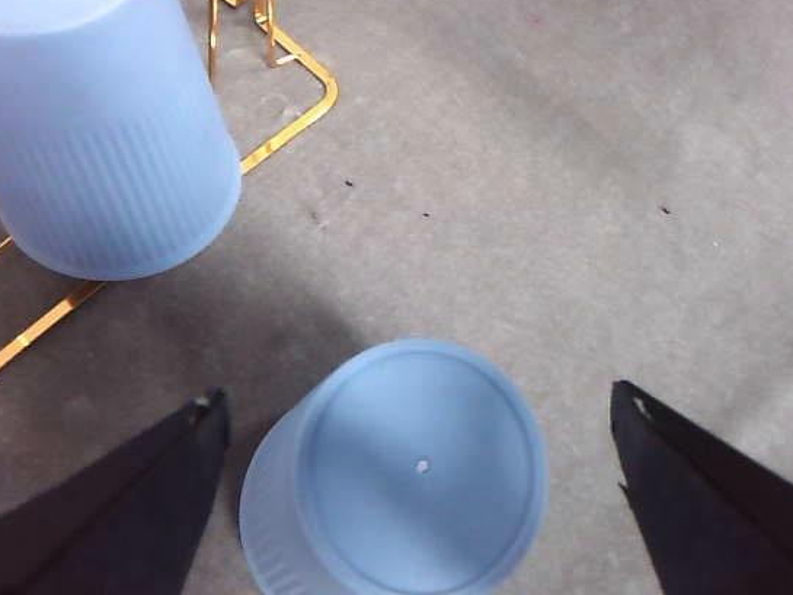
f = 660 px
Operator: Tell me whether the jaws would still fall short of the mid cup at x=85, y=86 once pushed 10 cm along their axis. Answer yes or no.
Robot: No.
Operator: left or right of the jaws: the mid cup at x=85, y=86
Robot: left
